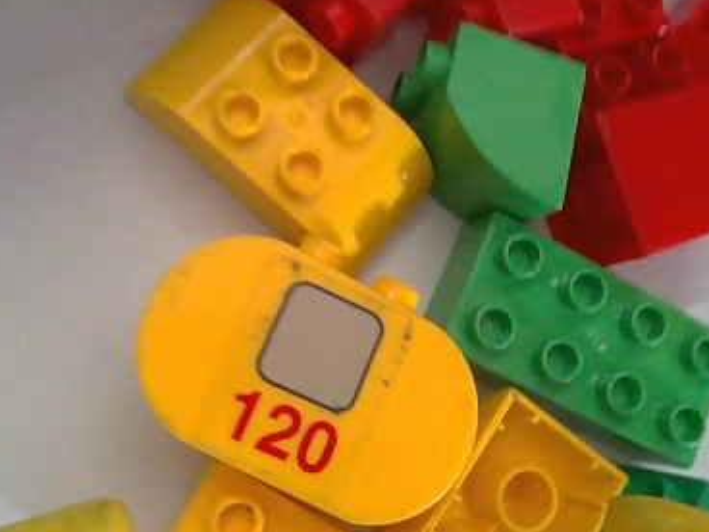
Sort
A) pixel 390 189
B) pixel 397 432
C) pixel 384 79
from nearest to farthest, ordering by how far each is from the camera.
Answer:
pixel 397 432, pixel 390 189, pixel 384 79

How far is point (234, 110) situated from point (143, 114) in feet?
0.088

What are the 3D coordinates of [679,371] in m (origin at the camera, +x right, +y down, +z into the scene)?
(0.071, 0.023, 0.164)

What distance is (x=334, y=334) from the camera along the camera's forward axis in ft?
0.439

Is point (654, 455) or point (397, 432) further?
point (654, 455)

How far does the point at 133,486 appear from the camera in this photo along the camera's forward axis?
151 millimetres

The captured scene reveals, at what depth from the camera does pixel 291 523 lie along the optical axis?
139 mm

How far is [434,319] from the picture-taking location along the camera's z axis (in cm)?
16.3

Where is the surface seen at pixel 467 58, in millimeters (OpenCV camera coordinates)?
(22, -41, 149)

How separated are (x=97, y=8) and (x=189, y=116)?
0.040 meters

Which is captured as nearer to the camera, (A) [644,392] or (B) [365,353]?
(B) [365,353]

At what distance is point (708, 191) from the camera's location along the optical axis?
0.521 feet

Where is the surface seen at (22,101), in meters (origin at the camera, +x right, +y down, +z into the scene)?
(-0.069, -0.034, 0.156)

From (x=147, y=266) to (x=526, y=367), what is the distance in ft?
0.266

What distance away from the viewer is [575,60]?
172 mm

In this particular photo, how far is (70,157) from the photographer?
15.7 cm

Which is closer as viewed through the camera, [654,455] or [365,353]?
[365,353]

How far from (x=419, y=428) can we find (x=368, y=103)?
64 mm

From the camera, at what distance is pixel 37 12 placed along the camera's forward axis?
15.9 cm

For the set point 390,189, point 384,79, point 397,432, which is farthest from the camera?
point 384,79

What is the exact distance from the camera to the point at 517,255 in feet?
0.520

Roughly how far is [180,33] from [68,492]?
99 millimetres
